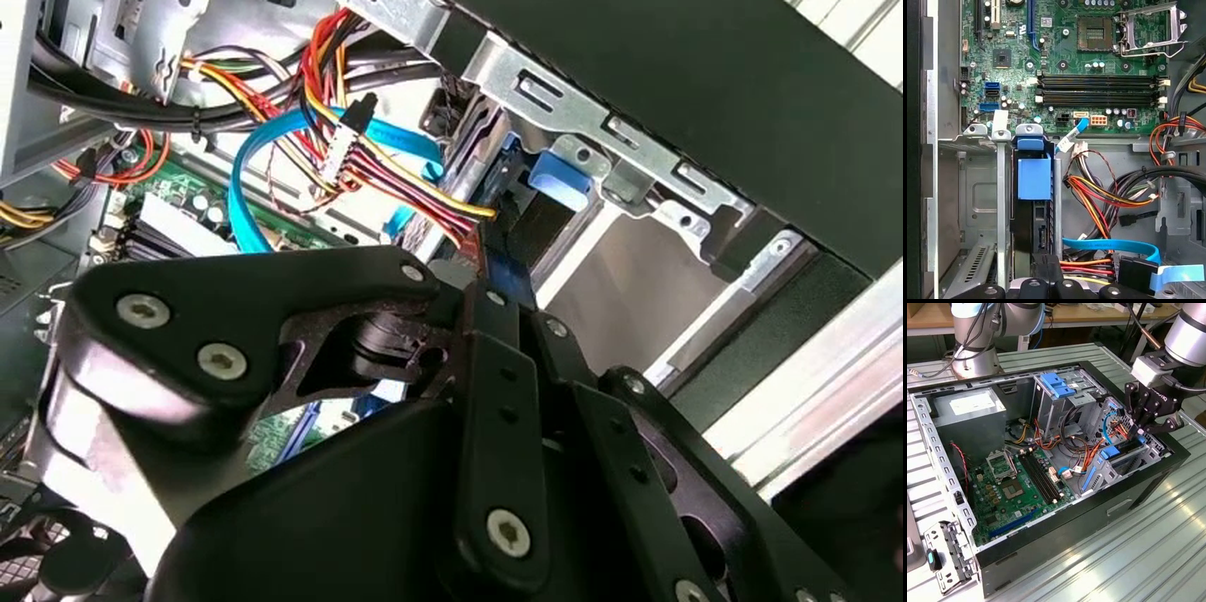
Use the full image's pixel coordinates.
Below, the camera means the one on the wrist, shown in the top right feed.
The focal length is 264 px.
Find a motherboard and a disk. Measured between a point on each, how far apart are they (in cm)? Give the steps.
Motherboard: pixel (1084, 66), depth ≈ 31.0 cm
Disk: pixel (1035, 178), depth ≈ 16.8 cm
Gap across the image ≈ 13.8 cm
Depth gap = 31.0 − 16.8 = 14.2 cm
Distance = √(gap across the image² + depth gap²) = √(13.8² + 14.2²) = 19.8 cm
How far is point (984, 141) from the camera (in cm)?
19.6
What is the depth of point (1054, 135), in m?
0.31
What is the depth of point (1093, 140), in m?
0.32
